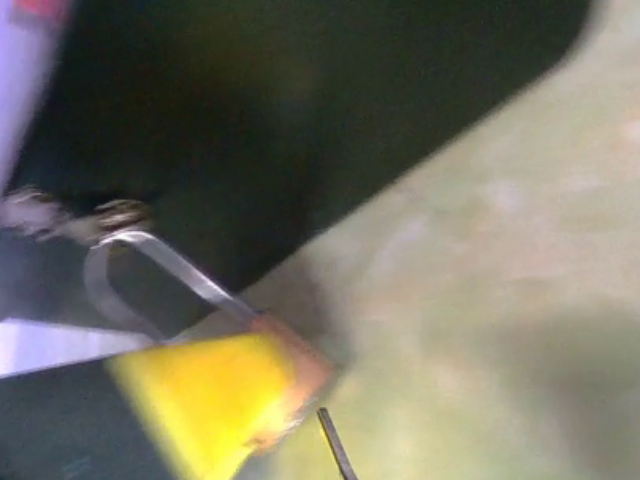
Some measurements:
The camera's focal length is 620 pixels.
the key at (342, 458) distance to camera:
15.6 centimeters
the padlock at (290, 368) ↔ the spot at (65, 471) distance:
5.6 centimeters
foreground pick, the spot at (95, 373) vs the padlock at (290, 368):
the spot at (95, 373)
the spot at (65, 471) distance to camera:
13.2 centimeters
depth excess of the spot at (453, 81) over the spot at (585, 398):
2.4 centimeters
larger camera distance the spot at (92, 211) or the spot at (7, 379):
the spot at (92, 211)
